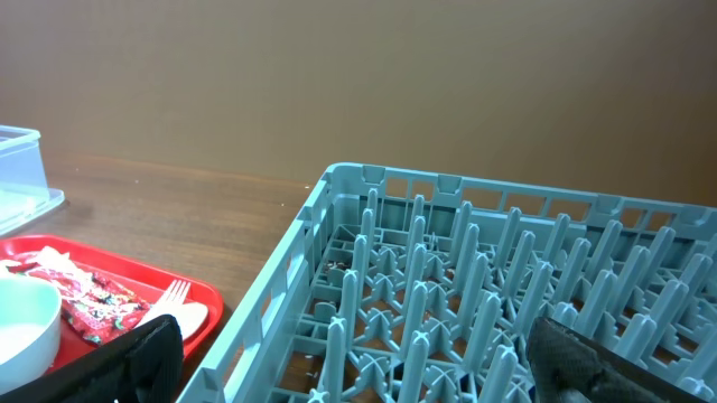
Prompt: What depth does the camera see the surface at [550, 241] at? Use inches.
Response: 17.1 in

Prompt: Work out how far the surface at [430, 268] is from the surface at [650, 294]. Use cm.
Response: 24.0 cm

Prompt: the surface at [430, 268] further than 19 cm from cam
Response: yes

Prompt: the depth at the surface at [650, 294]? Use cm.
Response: 39.5 cm

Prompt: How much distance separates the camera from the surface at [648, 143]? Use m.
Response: 0.531 m

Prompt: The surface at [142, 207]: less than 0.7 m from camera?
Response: yes

